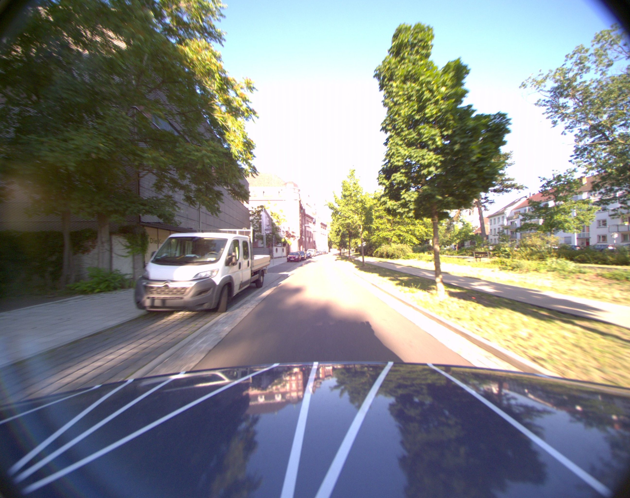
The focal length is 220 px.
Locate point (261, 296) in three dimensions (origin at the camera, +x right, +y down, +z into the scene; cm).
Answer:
(-209, 173, 851)

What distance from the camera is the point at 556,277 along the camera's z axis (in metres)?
9.06

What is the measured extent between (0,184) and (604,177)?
39652 millimetres

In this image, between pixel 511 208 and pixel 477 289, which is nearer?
pixel 477 289

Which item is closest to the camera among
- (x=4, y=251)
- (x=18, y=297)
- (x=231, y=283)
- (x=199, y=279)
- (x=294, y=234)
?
(x=199, y=279)

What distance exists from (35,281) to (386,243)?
31.8 metres

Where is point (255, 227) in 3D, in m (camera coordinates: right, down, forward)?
(-13.01, -5.02, 47.35)

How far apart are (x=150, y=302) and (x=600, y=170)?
31.9m

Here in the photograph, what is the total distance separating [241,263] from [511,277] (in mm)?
11826

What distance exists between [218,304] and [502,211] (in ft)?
298

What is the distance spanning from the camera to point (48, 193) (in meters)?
7.89

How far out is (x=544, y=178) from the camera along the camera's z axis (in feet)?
122

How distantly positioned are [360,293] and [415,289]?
2414mm

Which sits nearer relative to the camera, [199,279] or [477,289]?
[199,279]

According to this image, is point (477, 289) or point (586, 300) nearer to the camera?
point (586, 300)

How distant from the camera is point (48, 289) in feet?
27.8

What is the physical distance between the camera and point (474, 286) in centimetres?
904

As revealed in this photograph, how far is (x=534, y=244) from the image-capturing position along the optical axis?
25.9 meters

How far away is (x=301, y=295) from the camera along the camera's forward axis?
8.28 m

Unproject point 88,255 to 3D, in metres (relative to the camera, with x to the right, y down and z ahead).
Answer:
(-8.88, 0.17, 8.62)

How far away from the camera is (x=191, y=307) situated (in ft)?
15.9

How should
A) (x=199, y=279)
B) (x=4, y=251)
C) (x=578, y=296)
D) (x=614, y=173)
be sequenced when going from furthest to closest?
(x=614, y=173) > (x=4, y=251) > (x=578, y=296) > (x=199, y=279)

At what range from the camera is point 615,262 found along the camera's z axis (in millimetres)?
12438
